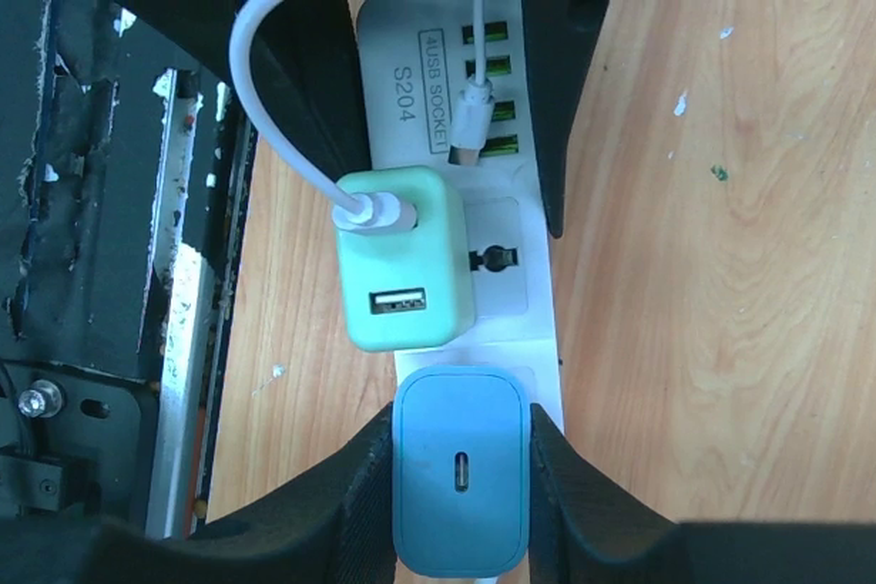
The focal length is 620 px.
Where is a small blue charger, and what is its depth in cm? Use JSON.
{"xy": [459, 476], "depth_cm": 12.4}
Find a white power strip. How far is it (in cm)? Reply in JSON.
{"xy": [413, 50], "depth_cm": 17.0}
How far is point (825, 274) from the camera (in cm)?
20.2
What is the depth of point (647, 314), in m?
0.207
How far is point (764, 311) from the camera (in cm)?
20.5
